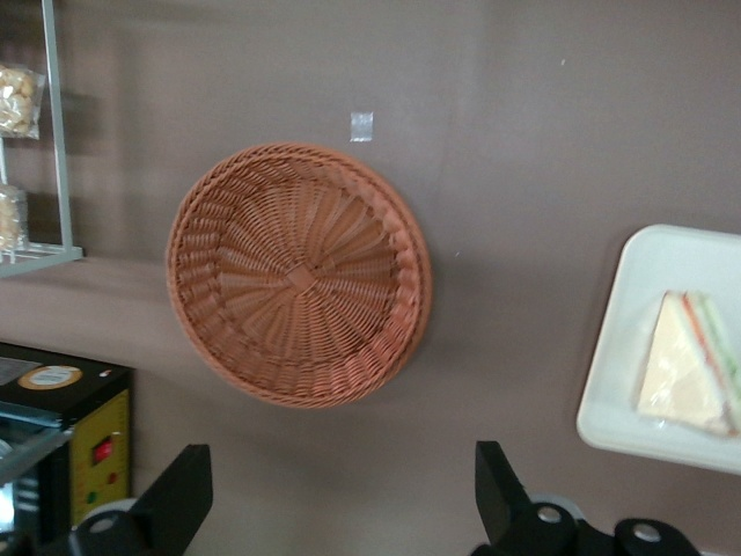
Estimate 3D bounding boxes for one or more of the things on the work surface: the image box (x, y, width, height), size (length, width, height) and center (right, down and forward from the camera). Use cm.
1. brown wicker basket: [167, 144, 265, 264], [28.0, 27.9, 6.4], [-7.7, 0.1, 50.7] cm

